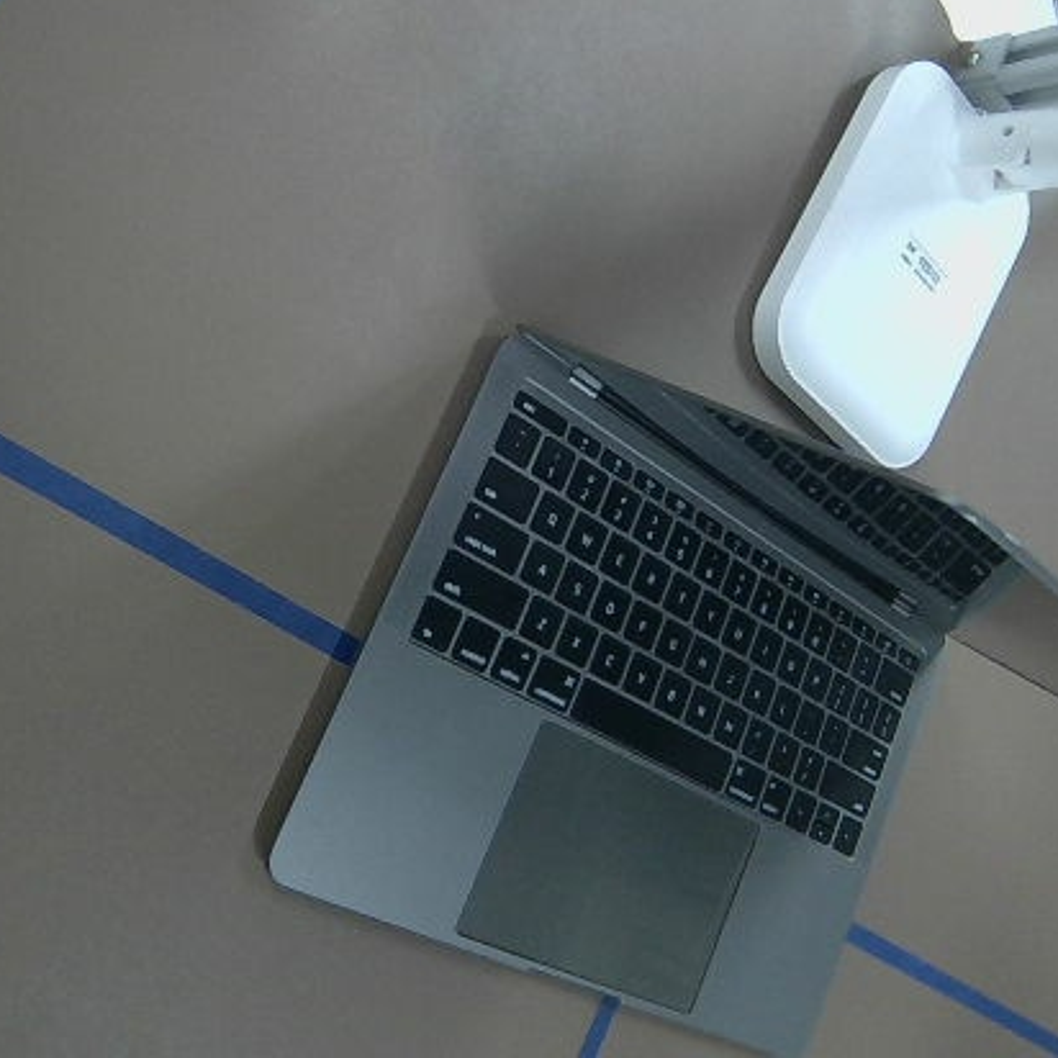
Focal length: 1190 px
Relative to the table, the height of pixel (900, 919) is 0in.
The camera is 14in above the table.
